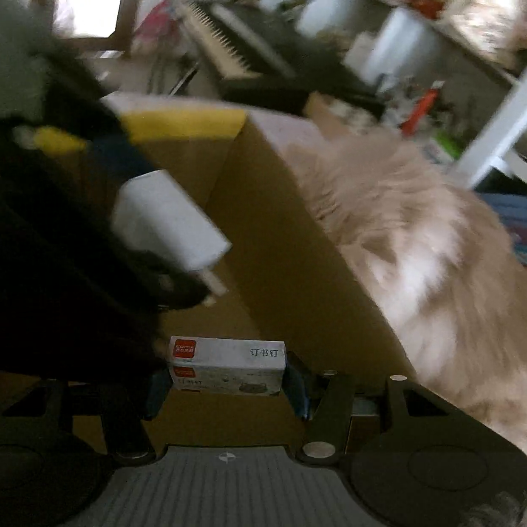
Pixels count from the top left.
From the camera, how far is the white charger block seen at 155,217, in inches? 5.2 inches
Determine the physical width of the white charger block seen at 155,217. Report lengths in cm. 3.2 centimeters
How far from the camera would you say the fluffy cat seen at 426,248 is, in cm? 24.0 centimeters
